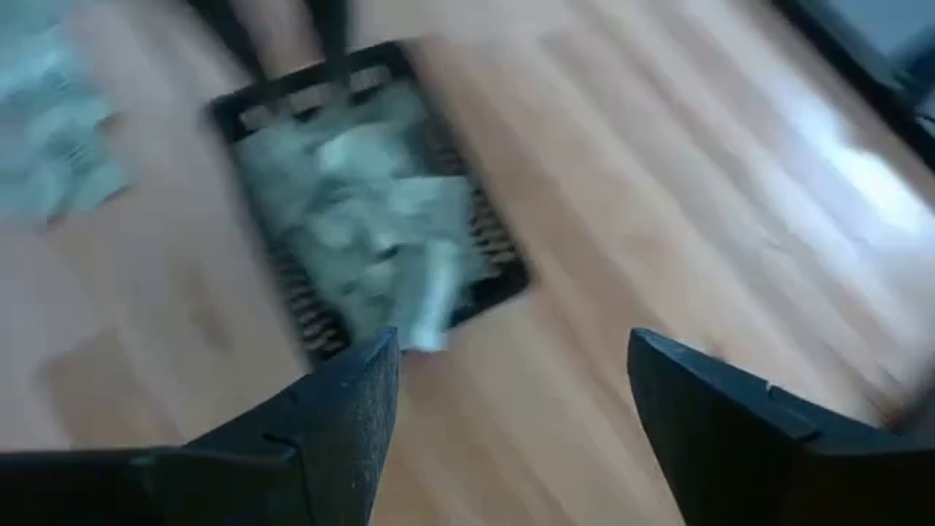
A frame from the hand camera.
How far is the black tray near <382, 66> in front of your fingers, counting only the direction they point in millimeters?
187 millimeters
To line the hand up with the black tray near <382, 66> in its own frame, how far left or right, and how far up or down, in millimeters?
left by 63 millimeters; up by 65 millimeters
